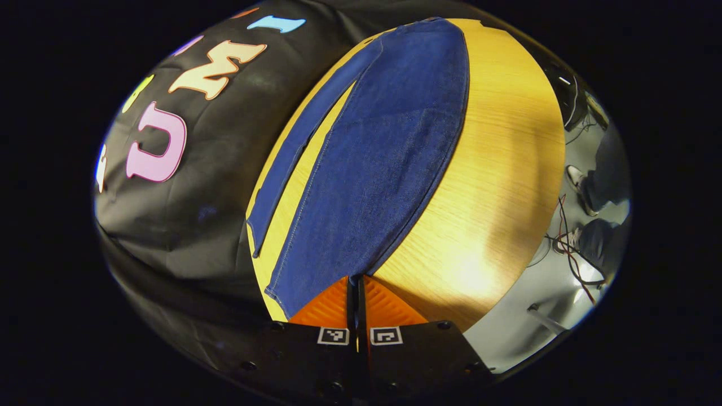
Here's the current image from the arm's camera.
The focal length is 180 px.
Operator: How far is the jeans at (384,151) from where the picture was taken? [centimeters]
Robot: 16.0 centimeters
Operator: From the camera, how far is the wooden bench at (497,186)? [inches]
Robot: 3.4 inches
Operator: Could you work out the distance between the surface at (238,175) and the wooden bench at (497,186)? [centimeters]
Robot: 75.9 centimeters
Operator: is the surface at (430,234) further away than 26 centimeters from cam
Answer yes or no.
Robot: no
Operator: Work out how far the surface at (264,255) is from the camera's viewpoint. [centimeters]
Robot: 33.1 centimeters
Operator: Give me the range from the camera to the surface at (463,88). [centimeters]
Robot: 11.2 centimeters
